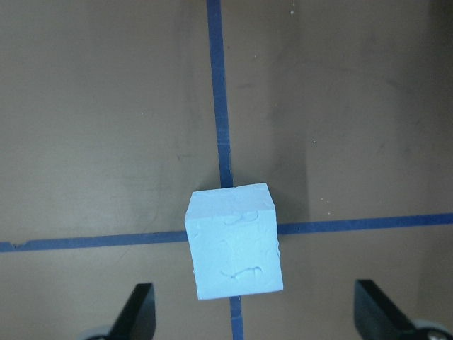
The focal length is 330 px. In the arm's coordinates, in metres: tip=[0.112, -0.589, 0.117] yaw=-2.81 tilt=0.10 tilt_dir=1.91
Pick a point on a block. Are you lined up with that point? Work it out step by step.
Block: pixel (231, 221)
Where the gripper would land: (246, 241)
Offset right in the picture ≈ -0.010 m
Offset up in the picture ≈ 0.015 m
Picture right, in the arm's axes = (cos(yaw), sin(yaw)) = (cos(-2.81), sin(-2.81)) = (-0.946, -0.326)
Picture up, in the arm's axes = (-sin(yaw), cos(yaw)) = (0.326, -0.946)
Move = offset right × picture right + offset up × picture up = -0.010 × (-0.946, -0.326) + 0.015 × (0.326, -0.946) = (0.014, -0.011) m
Goal = tip + move = (0.112, -0.589) + (0.014, -0.011) = (0.126, -0.600) m
Length of the move = √(0.014² + (-0.011)²) = 0.018 m
Lined up (within 0.02 m)? 0.018 < 0.02, so yes
